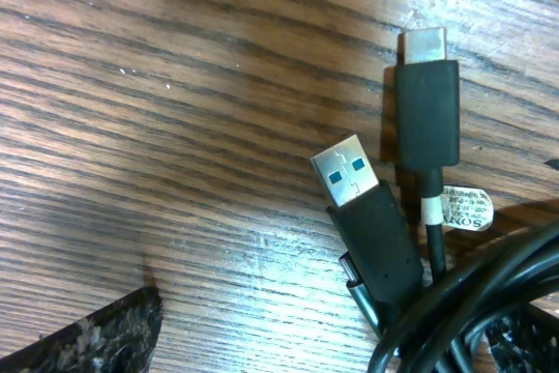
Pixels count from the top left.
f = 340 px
the USB-C plug at <425, 93> side relative to gripper (left/right)	right
claw tip to the USB-A plug at <349, 177> distance	0.041 m
tool-frame up/down offset to the USB-C plug at <425, 93>	up by 0.059 m
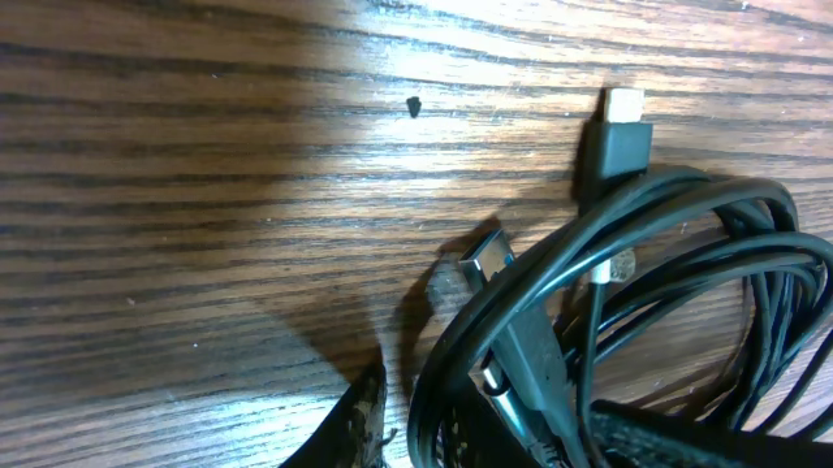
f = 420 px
the silver-tipped plug at <625, 124> side relative to gripper (left/right)	right
tool-frame up/down offset to the silver-tipped plug at <625, 124>	up by 0.056 m
